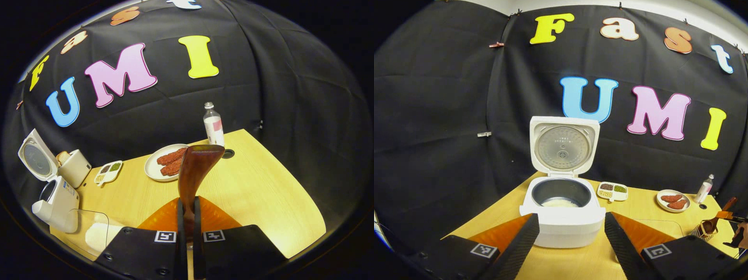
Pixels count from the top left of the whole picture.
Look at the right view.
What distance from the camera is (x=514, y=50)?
2.816ft

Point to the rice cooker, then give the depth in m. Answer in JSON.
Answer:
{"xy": [564, 210], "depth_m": 0.350}

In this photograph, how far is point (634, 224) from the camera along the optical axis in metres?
0.10

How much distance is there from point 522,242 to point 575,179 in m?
0.51

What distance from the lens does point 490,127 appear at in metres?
0.98

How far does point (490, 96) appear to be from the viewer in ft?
3.06

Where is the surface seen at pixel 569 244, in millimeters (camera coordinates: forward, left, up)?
(342, -18, -340)

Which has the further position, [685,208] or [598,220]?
[685,208]

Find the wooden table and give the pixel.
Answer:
(574,276)

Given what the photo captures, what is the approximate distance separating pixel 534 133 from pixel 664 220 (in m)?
0.66

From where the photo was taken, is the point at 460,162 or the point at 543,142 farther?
the point at 460,162

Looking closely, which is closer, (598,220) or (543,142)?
(598,220)

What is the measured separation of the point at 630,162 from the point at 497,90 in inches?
39.14

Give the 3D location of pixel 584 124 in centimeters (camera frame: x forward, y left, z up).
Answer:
(49.7, -7.6, 6.0)

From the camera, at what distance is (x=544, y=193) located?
54.7 centimetres

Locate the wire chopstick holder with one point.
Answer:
(700, 232)

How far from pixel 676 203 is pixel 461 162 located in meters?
1.23

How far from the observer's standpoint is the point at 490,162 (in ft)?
3.35

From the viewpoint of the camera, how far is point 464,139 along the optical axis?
81.8cm

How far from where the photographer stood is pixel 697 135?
607 millimetres
